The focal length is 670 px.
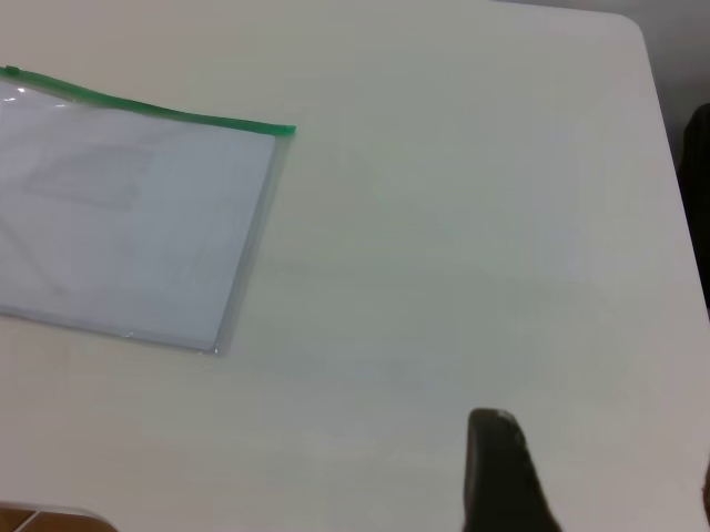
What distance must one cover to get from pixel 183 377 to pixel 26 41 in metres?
0.389

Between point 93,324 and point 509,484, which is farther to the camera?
point 93,324

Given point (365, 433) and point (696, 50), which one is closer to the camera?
point (365, 433)

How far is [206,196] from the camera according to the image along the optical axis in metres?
0.567

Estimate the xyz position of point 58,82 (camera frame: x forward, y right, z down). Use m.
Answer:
(0.623, -0.266, -0.173)

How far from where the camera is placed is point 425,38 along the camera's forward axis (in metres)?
0.677

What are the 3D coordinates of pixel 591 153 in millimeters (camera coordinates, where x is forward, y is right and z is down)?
(611, 218, -106)

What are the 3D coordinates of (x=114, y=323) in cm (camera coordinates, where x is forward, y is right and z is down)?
(50.5, -17.4, 3.8)

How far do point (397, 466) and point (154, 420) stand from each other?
0.559ft

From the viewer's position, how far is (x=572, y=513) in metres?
0.448

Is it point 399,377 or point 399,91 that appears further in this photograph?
point 399,91

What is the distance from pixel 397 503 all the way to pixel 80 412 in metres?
0.226

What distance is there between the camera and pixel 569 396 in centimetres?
49.1

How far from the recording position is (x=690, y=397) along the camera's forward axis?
0.494 meters

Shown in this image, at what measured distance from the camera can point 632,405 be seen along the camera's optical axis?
1.606 feet

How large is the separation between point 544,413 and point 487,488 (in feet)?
1.350

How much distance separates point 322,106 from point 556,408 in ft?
1.099

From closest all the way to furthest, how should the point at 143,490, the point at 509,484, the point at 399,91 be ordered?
the point at 509,484
the point at 143,490
the point at 399,91

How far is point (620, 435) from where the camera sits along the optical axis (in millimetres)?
478

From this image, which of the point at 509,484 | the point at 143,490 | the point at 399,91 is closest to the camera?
the point at 509,484

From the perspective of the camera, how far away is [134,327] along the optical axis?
50.4 centimetres

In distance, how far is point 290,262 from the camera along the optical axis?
53.9cm

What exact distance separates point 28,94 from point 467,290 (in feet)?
1.410
